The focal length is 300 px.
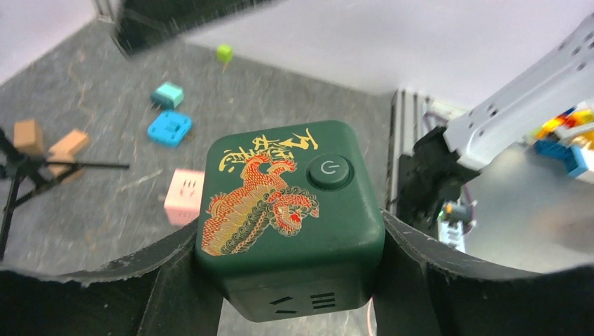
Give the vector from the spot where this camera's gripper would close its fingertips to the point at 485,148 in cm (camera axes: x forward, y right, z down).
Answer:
(22.8, 23.3, -4.5)

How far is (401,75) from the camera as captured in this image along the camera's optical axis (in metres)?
0.689

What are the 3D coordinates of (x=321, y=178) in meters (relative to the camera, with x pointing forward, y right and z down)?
(0.095, 0.006, 0.003)

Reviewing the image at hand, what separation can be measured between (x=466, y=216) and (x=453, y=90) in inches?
12.62

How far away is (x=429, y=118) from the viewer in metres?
0.675

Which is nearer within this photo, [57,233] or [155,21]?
[155,21]

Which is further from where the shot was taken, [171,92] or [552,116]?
[171,92]

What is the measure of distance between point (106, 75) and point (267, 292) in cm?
65.2

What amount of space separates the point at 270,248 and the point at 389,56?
0.666m

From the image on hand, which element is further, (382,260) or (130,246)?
(130,246)

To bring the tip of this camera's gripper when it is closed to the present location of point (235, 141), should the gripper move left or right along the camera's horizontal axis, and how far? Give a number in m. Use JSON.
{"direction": "left", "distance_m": 0.023}

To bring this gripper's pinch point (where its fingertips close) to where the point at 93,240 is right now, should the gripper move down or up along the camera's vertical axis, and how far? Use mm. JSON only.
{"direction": "down", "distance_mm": 77}

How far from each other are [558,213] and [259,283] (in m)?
0.702

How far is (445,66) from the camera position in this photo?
0.652m

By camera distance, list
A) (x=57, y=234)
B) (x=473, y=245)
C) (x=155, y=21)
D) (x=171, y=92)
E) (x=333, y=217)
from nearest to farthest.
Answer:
(x=333, y=217) < (x=155, y=21) < (x=57, y=234) < (x=473, y=245) < (x=171, y=92)

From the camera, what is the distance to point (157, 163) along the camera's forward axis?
48.9 centimetres

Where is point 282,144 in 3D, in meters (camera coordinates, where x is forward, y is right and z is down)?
(0.109, -0.007, -0.009)

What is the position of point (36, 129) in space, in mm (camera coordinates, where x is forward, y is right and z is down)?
(463, -411, -62)

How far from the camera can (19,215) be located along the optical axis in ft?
1.322

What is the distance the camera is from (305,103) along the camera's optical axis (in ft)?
2.088

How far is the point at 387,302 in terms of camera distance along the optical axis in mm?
106

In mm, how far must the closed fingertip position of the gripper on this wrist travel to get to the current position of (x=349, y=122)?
499

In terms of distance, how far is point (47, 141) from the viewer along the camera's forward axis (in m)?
0.476

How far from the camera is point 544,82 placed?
31.7cm

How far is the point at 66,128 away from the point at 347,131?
0.563m

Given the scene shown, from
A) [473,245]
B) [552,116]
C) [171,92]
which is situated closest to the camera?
[552,116]

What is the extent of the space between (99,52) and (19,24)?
123 mm
